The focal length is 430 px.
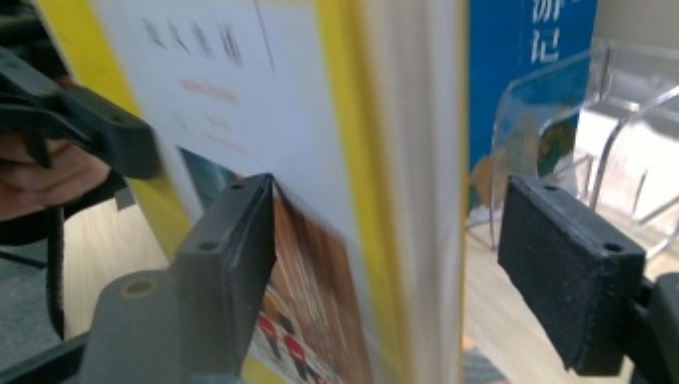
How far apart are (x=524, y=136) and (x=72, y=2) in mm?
332

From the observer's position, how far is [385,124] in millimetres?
89

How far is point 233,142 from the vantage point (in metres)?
0.129

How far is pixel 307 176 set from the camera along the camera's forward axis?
0.107 m

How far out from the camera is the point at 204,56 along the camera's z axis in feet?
0.385

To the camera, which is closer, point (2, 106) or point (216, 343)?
point (216, 343)

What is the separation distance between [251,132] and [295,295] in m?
0.062

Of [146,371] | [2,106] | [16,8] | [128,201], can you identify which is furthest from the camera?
[128,201]

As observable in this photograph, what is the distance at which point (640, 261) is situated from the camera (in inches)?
2.68

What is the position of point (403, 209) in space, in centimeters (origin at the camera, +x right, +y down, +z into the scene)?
(1.5, 0.4, 10.0)

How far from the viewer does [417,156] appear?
0.094 metres

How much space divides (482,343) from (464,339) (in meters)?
0.012

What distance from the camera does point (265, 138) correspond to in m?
0.110

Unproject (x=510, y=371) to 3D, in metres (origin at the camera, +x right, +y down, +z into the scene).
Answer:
(0.110, 0.115, 0.277)

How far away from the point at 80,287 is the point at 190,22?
1.265ft

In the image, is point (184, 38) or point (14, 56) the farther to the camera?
point (14, 56)

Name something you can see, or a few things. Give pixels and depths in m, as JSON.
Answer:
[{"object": "book", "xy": [327, 158], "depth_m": 0.102}]

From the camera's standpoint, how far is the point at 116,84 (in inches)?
6.66
